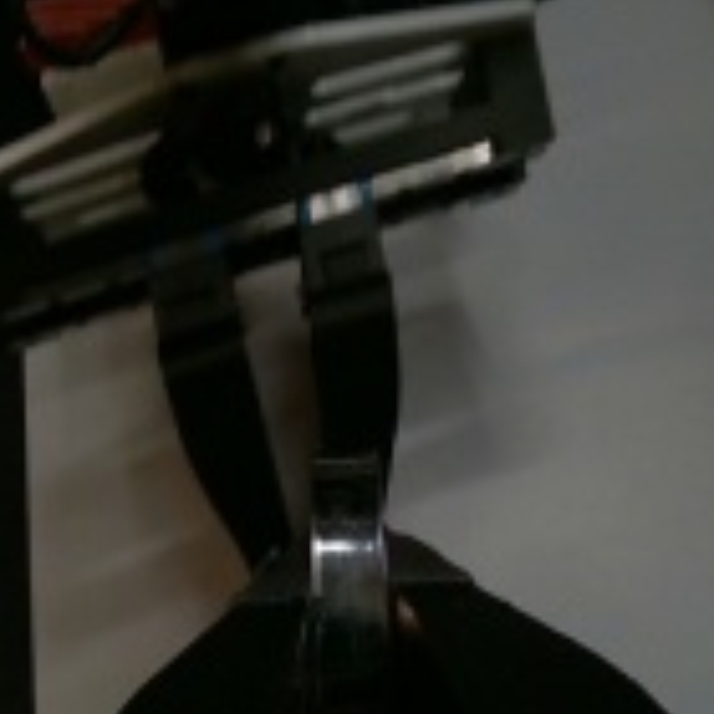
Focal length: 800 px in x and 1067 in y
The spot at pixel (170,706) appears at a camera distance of 8.3 cm.
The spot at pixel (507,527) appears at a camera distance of 22.1 cm.
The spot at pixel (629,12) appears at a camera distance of 31.1 cm.
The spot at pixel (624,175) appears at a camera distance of 27.5 cm.
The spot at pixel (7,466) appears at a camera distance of 25.5 cm.
